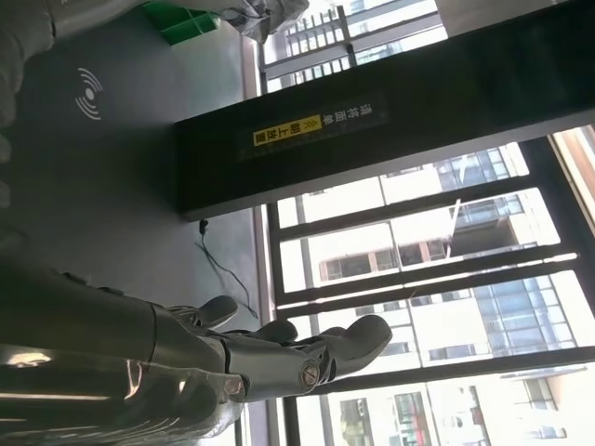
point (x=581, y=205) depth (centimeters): 159.4
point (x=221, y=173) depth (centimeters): 56.8
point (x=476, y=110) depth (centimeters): 50.5
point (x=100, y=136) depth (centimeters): 43.8
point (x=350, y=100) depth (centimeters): 55.3
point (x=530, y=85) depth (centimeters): 50.3
